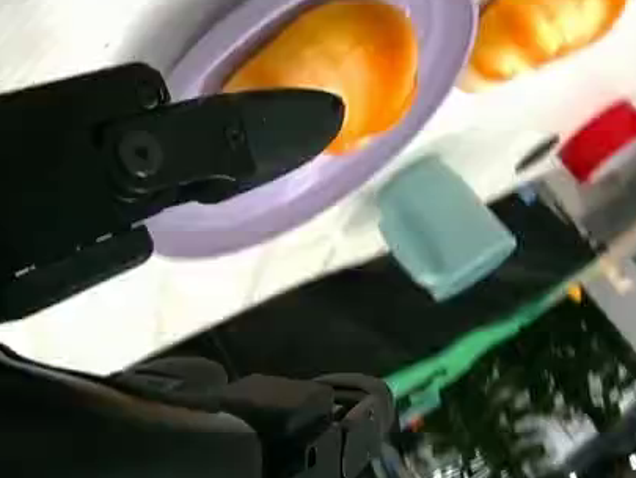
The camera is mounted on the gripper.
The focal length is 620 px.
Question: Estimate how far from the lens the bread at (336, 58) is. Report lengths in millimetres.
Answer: 249 mm

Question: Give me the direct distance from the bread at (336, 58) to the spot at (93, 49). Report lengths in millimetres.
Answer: 92 mm

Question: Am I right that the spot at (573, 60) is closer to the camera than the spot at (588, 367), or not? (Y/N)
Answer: Y

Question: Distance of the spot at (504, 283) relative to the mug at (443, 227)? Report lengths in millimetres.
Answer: 638 mm

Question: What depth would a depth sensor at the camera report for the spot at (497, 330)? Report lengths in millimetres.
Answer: 1132 mm

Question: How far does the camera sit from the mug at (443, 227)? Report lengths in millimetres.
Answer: 474 mm

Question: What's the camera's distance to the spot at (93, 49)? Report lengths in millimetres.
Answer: 217 mm

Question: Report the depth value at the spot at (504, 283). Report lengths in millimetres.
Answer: 1066 mm

